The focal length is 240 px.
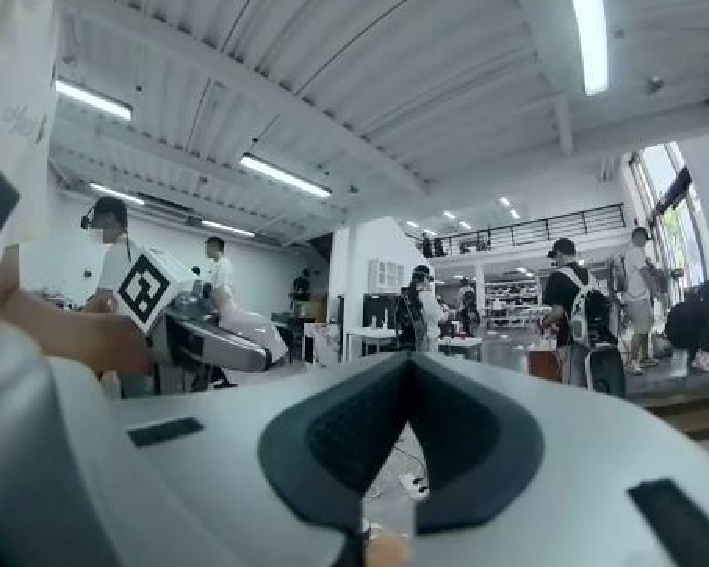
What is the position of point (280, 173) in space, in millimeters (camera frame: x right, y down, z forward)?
(-900, -1232, 2544)

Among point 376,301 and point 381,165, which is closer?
point 381,165

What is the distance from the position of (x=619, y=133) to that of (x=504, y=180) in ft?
4.605

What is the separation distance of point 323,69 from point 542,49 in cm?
165.8

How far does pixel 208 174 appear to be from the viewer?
2975 millimetres

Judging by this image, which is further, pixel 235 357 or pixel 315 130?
pixel 315 130

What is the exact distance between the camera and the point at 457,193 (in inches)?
103.82

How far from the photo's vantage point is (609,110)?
37.79 inches

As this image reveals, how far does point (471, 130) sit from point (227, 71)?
2.216 metres

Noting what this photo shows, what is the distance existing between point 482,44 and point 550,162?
5.089 feet

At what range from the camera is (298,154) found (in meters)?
2.606

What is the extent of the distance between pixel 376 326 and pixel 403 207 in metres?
1.893

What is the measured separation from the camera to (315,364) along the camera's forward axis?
396.8 centimetres

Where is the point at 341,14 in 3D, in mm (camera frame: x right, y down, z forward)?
(-192, -1629, 897)

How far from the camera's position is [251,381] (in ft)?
11.064

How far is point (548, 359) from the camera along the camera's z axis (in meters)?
1.621

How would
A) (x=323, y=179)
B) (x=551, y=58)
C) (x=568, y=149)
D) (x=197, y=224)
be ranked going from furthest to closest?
(x=197, y=224), (x=323, y=179), (x=568, y=149), (x=551, y=58)

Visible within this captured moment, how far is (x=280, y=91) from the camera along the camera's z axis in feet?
5.181

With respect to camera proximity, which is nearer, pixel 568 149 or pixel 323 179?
pixel 568 149

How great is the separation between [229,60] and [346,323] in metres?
3.677

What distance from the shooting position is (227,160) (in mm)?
2839

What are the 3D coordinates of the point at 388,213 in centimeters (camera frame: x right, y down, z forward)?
(52.4, -109.2, 356.4)

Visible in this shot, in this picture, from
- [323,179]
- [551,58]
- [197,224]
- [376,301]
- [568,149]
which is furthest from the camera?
[197,224]
